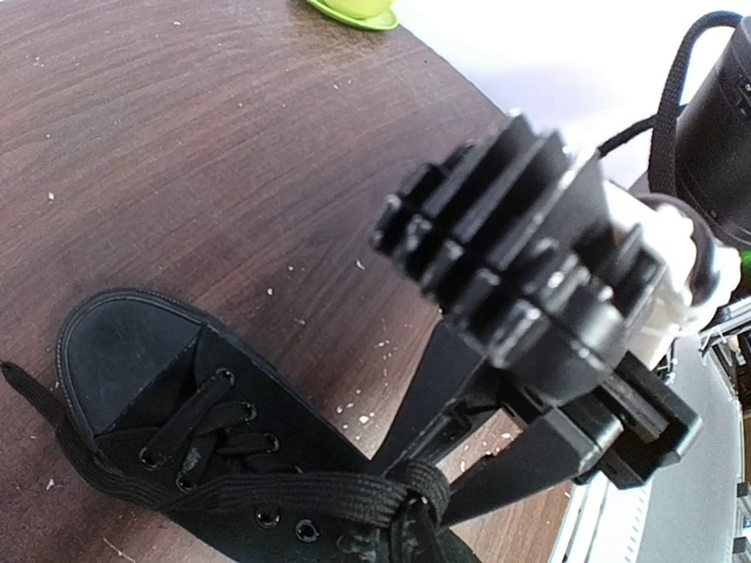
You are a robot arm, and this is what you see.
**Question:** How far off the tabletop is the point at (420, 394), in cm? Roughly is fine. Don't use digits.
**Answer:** Eleven centimetres

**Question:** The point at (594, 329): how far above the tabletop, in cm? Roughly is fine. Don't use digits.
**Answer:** Eighteen centimetres

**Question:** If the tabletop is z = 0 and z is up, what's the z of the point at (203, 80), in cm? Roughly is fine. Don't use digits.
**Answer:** Zero centimetres

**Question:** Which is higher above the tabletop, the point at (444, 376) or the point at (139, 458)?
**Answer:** The point at (444, 376)

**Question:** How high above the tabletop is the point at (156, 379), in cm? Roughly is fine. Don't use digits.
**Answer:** Five centimetres

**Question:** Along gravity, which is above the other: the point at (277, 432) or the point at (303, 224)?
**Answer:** The point at (277, 432)

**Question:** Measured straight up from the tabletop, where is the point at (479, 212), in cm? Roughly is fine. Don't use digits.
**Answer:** Eighteen centimetres

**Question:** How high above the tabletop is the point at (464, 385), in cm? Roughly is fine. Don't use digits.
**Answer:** Twelve centimetres

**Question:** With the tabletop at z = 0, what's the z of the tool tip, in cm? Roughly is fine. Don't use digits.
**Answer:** Eleven centimetres

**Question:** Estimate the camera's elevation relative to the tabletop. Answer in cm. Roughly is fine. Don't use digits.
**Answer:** Twenty centimetres

